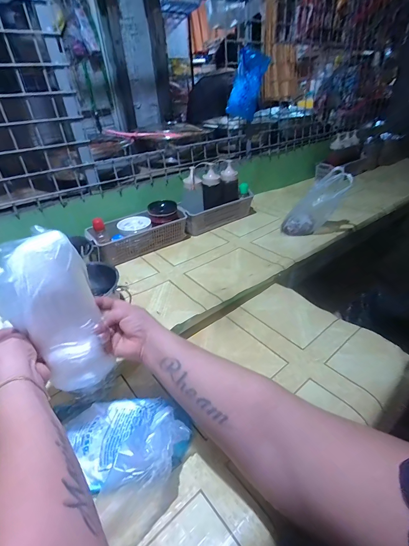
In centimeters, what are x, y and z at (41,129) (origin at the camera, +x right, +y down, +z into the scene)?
(-38.8, -34.2, 66.8)

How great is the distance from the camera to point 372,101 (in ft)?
4.34

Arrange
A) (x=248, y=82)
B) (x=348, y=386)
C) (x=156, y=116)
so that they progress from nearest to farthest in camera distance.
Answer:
1. (x=348, y=386)
2. (x=248, y=82)
3. (x=156, y=116)

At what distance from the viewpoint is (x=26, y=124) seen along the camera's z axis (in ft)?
2.12

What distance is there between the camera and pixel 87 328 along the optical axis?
0.41 meters

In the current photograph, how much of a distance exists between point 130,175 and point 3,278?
0.56 m

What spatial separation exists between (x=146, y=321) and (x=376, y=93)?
5.072ft

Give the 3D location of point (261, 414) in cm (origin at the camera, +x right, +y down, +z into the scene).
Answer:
(6.4, 15.9, 31.6)

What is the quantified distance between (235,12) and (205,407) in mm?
1082

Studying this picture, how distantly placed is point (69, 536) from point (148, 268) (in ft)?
1.92

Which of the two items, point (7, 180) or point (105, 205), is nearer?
point (7, 180)

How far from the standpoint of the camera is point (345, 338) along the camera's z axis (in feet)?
1.87

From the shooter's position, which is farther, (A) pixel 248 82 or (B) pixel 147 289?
(A) pixel 248 82

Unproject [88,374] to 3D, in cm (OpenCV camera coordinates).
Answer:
(-18.1, 15.8, 43.8)

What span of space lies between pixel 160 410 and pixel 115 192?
2.037ft

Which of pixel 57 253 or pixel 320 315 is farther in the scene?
pixel 320 315

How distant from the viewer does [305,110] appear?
50.48 inches

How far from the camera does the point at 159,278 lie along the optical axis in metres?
0.73

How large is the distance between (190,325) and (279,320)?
198 mm

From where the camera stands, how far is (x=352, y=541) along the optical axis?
224 millimetres

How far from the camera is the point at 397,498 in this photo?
8.07 inches

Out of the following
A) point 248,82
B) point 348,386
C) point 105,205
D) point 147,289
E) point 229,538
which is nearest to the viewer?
point 229,538

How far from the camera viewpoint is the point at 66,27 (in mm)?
1241
